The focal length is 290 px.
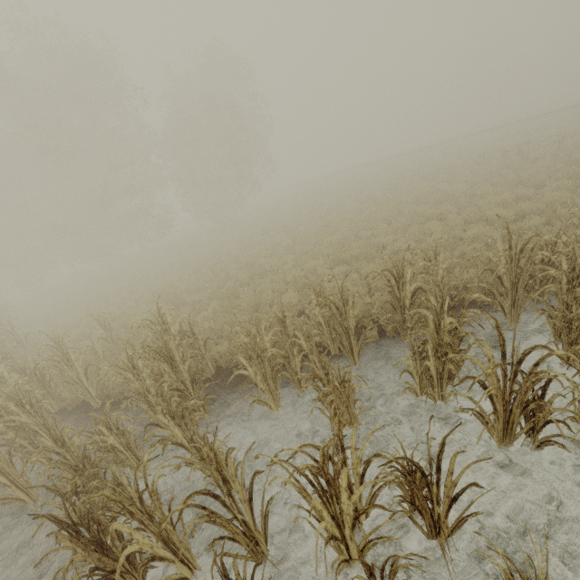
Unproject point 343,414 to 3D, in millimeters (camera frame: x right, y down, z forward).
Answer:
(757, 1779, 4141)

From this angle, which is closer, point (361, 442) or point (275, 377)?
point (361, 442)

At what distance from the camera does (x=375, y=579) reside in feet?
7.15

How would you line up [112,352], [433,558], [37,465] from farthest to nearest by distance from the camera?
[112,352], [37,465], [433,558]

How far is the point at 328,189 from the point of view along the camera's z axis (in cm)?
3123

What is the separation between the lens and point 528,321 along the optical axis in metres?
5.32

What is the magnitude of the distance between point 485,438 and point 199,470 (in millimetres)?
4023

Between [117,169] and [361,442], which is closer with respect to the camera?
[361,442]

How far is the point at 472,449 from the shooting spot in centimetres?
377

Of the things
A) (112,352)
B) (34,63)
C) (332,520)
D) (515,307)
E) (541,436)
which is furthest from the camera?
(34,63)

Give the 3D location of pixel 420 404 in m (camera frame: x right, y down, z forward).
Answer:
(2.02, 1.79, 4.52)

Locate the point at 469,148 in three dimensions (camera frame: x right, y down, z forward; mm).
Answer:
(15508, -12227, 25000)

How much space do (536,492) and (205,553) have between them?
392cm

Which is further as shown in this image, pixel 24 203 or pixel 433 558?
pixel 24 203

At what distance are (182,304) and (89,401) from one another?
4.37 meters

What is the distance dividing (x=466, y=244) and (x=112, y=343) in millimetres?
10450

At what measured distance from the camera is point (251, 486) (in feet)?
10.0

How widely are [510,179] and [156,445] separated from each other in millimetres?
15076

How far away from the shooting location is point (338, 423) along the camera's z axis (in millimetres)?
2557

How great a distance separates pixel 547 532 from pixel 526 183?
1233 cm

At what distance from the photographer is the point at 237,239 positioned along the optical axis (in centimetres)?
1875
